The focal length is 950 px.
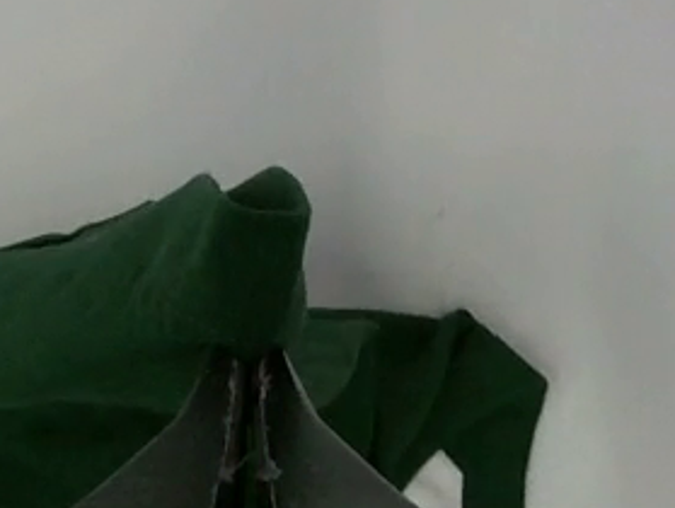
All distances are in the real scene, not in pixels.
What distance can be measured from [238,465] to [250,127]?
32.6cm

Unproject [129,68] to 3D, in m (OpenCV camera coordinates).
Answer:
(-0.094, -0.084, 0.421)

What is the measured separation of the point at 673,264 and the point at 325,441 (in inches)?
12.55

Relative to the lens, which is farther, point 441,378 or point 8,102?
point 8,102

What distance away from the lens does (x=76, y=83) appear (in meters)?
0.42

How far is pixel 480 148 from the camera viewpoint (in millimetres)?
408

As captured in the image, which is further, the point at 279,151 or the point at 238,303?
the point at 279,151

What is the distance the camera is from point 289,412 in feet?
0.37

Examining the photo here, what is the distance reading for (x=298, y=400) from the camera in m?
0.12

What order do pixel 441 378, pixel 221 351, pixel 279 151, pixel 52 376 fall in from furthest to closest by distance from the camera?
pixel 279 151, pixel 441 378, pixel 52 376, pixel 221 351

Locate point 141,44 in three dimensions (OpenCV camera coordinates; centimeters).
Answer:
(-9.0, -9.6, 42.5)

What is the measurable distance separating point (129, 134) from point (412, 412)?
0.17 meters

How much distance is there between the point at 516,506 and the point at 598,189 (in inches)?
5.28

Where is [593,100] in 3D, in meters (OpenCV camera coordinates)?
(0.109, -0.066, 0.413)

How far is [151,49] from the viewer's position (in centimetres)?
42.4

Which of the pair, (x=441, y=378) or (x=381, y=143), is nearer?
(x=441, y=378)

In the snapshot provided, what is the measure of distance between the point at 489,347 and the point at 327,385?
0.210ft

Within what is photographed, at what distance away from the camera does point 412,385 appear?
365 millimetres

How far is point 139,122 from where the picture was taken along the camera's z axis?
0.41 metres

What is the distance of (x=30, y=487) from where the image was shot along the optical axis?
368mm

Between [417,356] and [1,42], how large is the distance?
239 mm

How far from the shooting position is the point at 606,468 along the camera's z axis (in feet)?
1.22

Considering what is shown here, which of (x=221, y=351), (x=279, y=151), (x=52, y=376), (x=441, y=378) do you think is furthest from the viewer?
(x=279, y=151)
